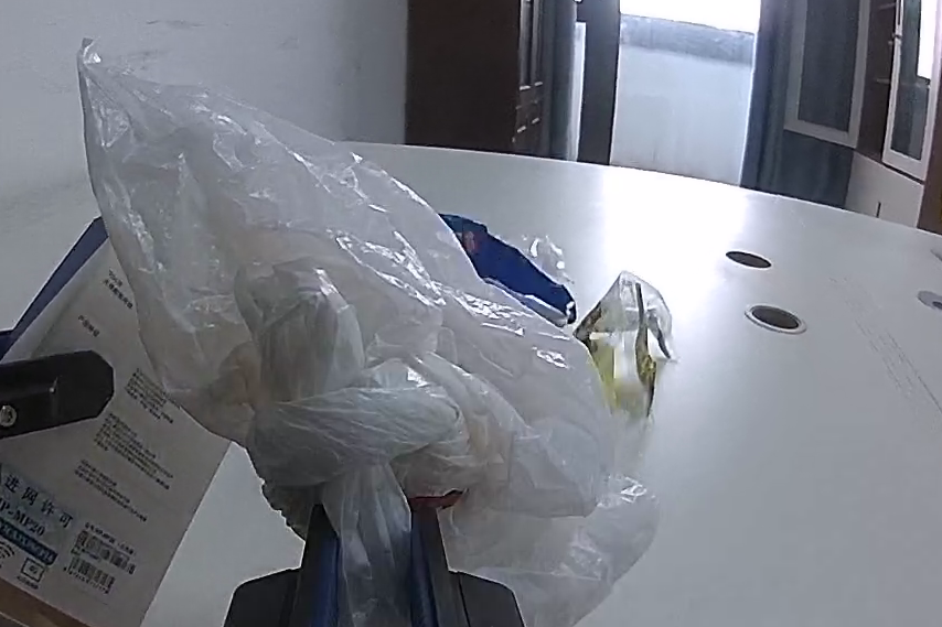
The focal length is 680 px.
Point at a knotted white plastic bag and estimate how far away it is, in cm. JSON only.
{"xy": [316, 316], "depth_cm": 11.6}
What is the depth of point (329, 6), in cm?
182.0
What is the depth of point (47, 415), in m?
0.158
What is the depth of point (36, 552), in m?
0.174
